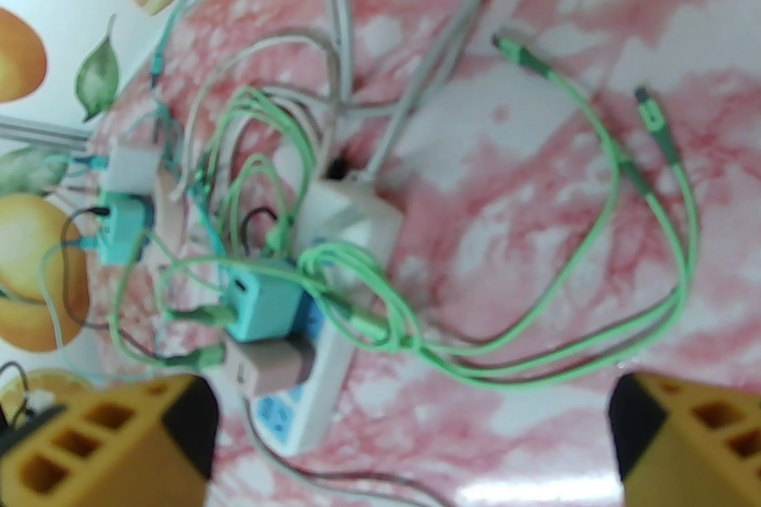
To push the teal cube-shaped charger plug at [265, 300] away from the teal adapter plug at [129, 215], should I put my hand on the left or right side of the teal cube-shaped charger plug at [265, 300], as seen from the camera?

left

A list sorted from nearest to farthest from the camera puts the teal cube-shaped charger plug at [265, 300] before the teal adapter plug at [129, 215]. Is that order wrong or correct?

correct

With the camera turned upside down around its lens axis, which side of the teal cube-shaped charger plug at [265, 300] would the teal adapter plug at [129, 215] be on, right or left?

right

